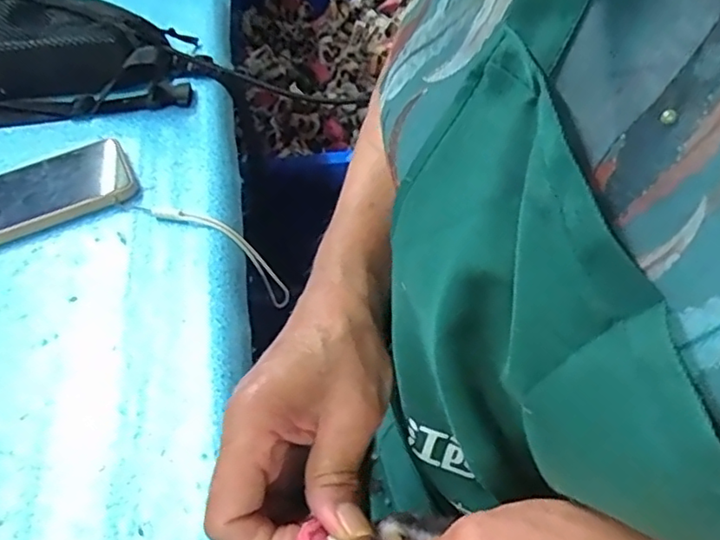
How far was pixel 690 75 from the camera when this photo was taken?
0.520 ft

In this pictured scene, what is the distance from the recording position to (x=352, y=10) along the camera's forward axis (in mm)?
1119

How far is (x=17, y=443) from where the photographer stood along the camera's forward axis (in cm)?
34.4

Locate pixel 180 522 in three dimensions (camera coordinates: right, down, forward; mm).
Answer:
(-95, 133, 308)

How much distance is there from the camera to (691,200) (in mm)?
153

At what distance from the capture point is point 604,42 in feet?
0.56

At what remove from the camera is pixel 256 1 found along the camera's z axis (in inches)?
44.30

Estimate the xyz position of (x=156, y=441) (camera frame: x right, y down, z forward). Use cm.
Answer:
(-11.8, 9.9, 33.9)

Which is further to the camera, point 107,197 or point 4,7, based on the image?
point 4,7

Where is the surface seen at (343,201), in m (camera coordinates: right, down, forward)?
(-0.010, -0.037, 0.333)

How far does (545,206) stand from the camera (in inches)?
6.80

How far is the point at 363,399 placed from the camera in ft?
0.82

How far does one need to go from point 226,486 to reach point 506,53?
0.18m

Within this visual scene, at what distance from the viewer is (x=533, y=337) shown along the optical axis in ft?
0.59

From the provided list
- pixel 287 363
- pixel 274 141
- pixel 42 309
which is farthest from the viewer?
pixel 274 141

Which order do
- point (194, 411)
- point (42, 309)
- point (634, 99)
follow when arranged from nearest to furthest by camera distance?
point (634, 99)
point (194, 411)
point (42, 309)

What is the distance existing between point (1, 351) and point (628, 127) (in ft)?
1.27

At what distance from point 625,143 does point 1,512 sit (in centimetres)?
34.7

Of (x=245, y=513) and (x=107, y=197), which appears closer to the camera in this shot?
(x=245, y=513)

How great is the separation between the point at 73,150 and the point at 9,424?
25.8cm

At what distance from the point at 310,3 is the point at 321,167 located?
0.57m

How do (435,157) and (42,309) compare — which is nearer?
(435,157)

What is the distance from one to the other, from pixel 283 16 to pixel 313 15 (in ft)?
0.21
